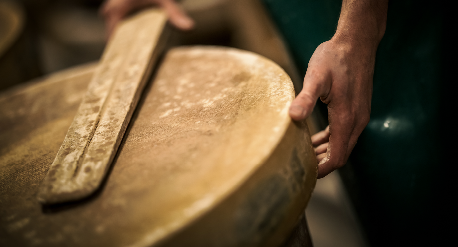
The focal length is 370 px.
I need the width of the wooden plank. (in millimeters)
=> 62 mm
